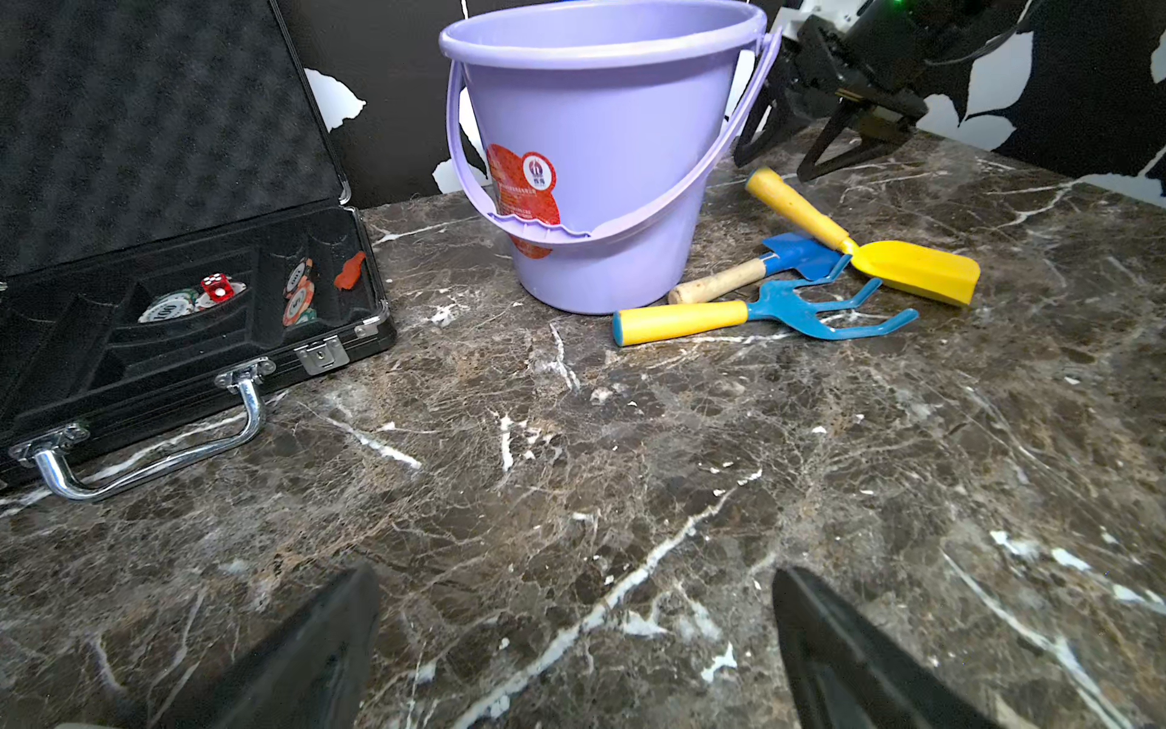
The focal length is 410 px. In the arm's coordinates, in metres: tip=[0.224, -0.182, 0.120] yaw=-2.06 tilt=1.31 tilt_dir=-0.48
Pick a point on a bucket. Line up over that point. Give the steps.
Bucket: at (597, 82)
Where the gripper would land: (581, 697)
Offset right in the picture ≈ 0.014 m
Offset up in the picture ≈ 0.207 m
Picture right, in the arm's axes = (cos(yaw), sin(yaw)) = (cos(-2.06), sin(-2.06)) = (-0.470, -0.883)
Picture up, in the arm's axes = (-sin(yaw), cos(yaw)) = (0.883, -0.470)
Move = offset right × picture right + offset up × picture up = 0.014 × (-0.470, -0.883) + 0.207 × (0.883, -0.470) = (0.176, -0.110) m
New position = tip + move = (0.224, -0.182) + (0.176, -0.110) = (0.400, -0.292) m
Distance to move = √(0.176² + (-0.110)²) = 0.208 m
Lined up to begin with (within 0.02 m)? 0.208 ≥ 0.02, so no
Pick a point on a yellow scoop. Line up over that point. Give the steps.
Yellow scoop: at (937, 274)
Where the gripper would land: (581, 697)
Offset right in the picture ≈ 0.291 m
Offset up in the picture ≈ 0.247 m
Picture right, in the arm's axes = (cos(yaw), sin(yaw)) = (cos(-2.06), sin(-2.06)) = (-0.470, -0.883)
Picture up, in the arm's axes = (-sin(yaw), cos(yaw)) = (0.883, -0.470)
Move = offset right × picture right + offset up × picture up = 0.291 × (-0.470, -0.883) + 0.247 × (0.883, -0.470) = (0.081, -0.373) m
New position = tip + move = (0.224, -0.182) + (0.081, -0.373) = (0.305, -0.555) m
Distance to move = √(0.081² + (-0.373)²) = 0.382 m
Lined up to begin with (within 0.02 m)? 0.382 ≥ 0.02, so no
